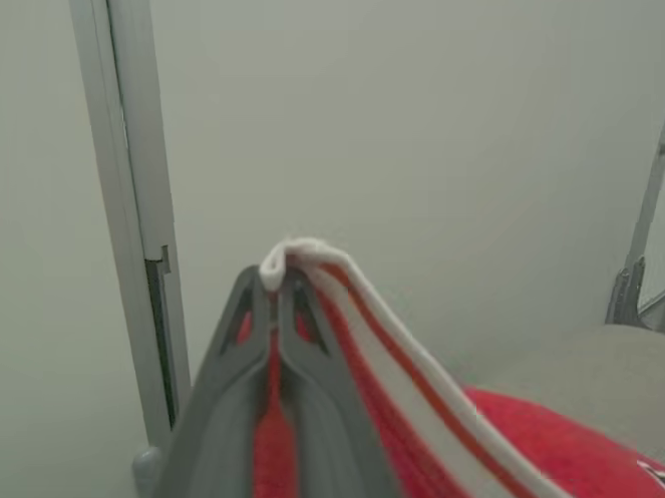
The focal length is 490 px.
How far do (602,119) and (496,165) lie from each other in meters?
0.255

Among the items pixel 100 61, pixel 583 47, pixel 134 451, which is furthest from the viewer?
pixel 583 47

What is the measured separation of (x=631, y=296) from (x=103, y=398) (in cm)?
107.8

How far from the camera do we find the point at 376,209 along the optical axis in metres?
0.663

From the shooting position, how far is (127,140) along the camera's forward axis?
0.464 meters

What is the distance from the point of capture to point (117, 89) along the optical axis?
44.6 cm

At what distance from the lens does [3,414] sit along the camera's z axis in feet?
1.528

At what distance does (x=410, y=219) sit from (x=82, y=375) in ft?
1.520

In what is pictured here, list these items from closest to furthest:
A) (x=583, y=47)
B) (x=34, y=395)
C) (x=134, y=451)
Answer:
(x=34, y=395) < (x=134, y=451) < (x=583, y=47)

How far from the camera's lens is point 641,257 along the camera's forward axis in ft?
3.545

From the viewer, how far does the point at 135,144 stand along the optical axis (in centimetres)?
46.8

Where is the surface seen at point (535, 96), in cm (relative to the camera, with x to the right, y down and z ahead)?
(30.1, -22.8, 76.0)

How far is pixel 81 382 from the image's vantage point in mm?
505

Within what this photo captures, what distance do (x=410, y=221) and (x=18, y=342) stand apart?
0.506m

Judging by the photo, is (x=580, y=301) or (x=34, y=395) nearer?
(x=34, y=395)

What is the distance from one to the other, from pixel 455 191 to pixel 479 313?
0.805 feet

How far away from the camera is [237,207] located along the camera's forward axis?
0.549 meters

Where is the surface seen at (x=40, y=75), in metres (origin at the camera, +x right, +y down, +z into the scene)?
(-0.254, -0.152, 0.400)

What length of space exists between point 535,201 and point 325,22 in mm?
492

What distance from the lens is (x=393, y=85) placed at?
2.009 ft

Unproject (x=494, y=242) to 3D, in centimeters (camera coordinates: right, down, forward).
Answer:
(26.1, -1.0, 82.4)

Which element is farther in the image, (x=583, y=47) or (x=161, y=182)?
(x=583, y=47)
